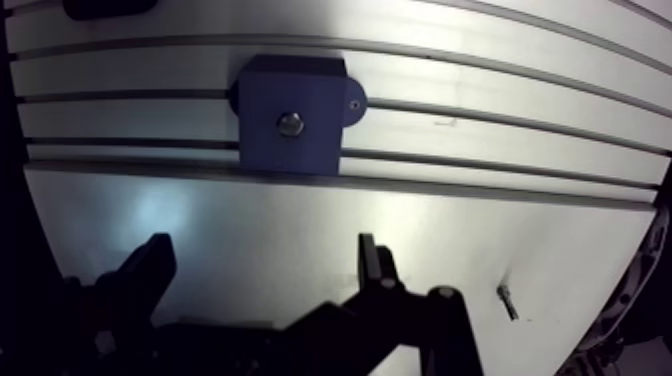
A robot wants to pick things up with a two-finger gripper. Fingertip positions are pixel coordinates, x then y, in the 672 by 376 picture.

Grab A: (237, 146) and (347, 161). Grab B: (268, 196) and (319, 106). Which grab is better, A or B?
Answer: A

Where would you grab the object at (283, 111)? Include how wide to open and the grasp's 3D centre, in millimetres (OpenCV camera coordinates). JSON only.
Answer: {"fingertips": [[236, 108], [353, 114]], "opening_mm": 90, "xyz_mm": [-29, -66, 284]}

